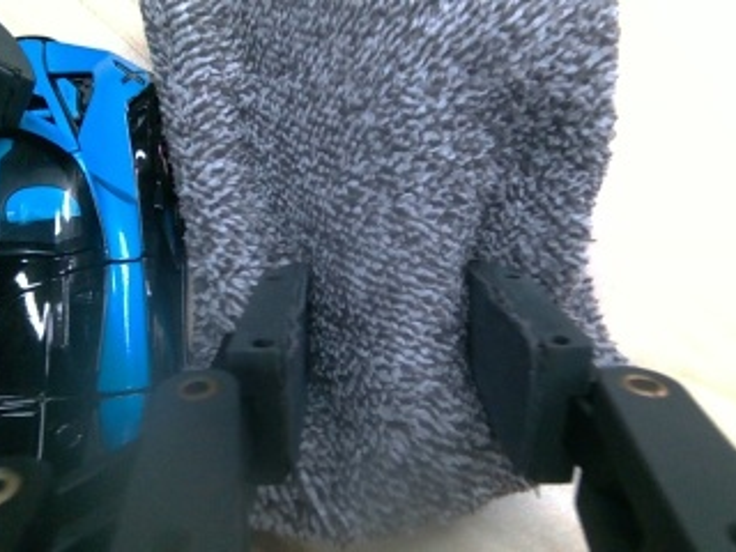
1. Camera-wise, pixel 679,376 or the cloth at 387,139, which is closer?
The cloth at 387,139.
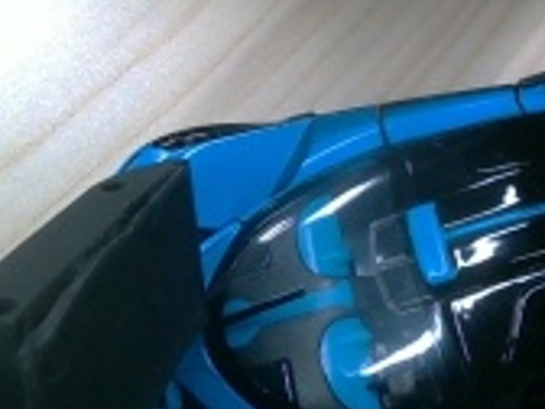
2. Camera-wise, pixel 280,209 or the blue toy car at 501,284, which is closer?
The blue toy car at 501,284.
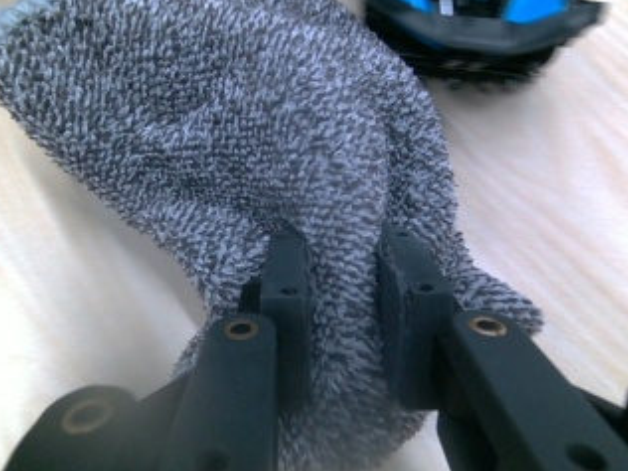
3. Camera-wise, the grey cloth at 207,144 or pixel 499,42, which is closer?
The grey cloth at 207,144.
